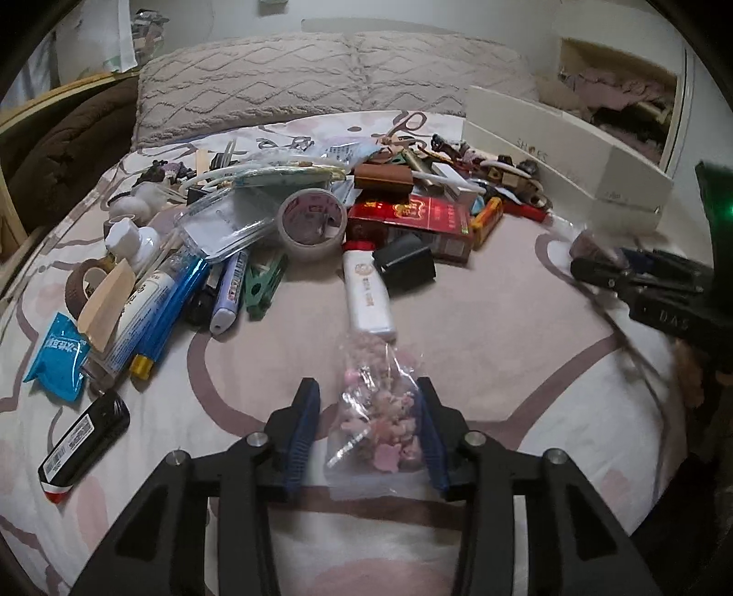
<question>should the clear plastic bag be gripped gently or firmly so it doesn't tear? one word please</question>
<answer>gently</answer>
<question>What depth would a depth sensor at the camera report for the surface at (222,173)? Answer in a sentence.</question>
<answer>It's roughly 17.2 cm from the lens.</answer>
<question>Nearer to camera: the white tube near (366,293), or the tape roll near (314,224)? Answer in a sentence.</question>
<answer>The white tube is closer.</answer>
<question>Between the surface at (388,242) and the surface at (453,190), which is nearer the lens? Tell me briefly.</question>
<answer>The surface at (388,242), I think.</answer>
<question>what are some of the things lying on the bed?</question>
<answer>tape, a clothes peg, a red box, a white bottle, pens, a blue sachet</answer>
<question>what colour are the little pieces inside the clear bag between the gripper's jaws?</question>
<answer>mostly pink</answer>
